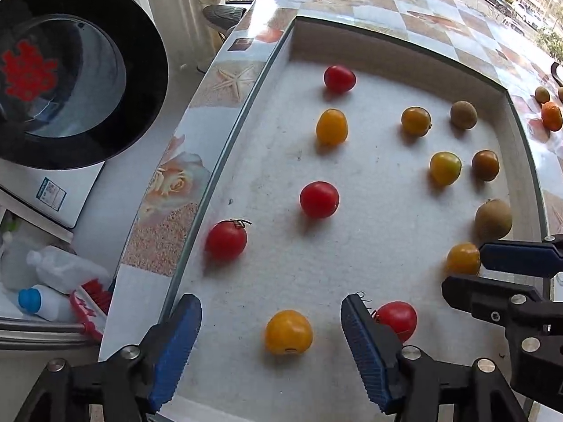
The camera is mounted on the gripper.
If a hook dragged the washing machine located at x=74, y=40 horizontally until it lined up with the picture's centre, would it move right or left? right
Would a line sliding down from the top of the photo reach the red tomato located at x=317, y=196 before the yellow cherry tomato located at x=288, y=331? yes
